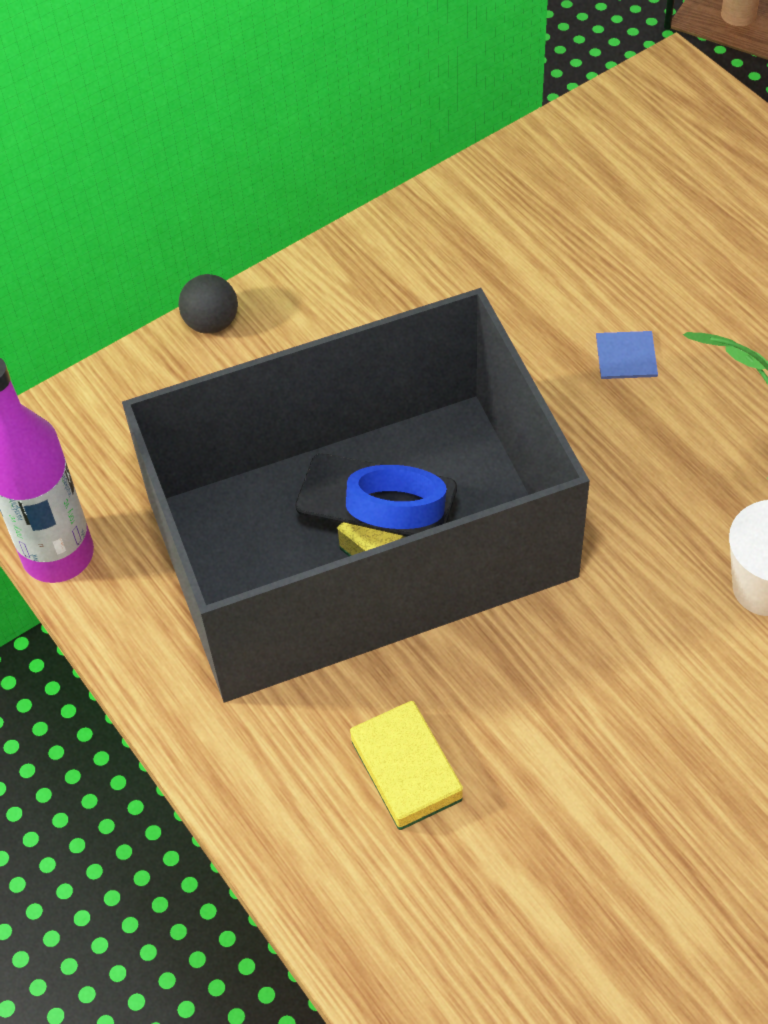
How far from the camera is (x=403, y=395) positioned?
1.767 m

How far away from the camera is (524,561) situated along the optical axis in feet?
5.310

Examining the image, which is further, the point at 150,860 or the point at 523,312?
the point at 150,860

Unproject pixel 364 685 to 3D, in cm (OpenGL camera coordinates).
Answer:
(-1.9, -17.0, -162.5)

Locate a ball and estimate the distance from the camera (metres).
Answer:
(208, 303), 1.834 metres

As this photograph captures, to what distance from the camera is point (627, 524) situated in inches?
67.67

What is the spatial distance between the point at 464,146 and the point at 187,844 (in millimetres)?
1116

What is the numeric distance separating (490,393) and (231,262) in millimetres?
710

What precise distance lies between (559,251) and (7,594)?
108.9cm

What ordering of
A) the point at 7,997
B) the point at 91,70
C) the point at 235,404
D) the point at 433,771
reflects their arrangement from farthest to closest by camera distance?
the point at 7,997 > the point at 91,70 > the point at 235,404 > the point at 433,771

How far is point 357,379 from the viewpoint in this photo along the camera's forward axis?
1.717m

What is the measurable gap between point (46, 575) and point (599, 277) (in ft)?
2.344

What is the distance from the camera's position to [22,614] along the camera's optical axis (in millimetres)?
2616

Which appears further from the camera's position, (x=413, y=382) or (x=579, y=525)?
(x=413, y=382)

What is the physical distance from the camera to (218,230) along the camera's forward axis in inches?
89.80

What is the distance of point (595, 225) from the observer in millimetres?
1957

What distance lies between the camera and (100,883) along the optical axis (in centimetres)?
240.9

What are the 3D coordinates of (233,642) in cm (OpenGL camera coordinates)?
(-13.9, -12.1, -153.8)
